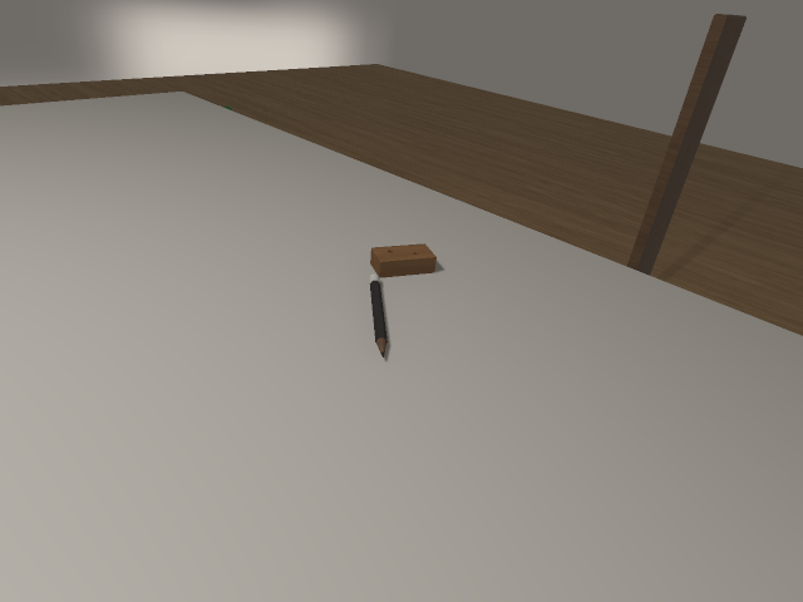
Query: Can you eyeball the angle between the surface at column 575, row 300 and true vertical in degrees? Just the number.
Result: 90
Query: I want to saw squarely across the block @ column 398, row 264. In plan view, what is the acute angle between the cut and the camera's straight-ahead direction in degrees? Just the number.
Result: 20
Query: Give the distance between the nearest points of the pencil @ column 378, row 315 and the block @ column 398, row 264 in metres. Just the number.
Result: 0.010
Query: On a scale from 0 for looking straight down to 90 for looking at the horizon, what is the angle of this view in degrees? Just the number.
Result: 59
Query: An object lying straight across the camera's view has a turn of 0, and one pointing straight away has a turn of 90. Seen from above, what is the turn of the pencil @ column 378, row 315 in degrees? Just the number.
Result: 84
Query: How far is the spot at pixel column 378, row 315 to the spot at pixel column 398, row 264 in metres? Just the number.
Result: 0.098
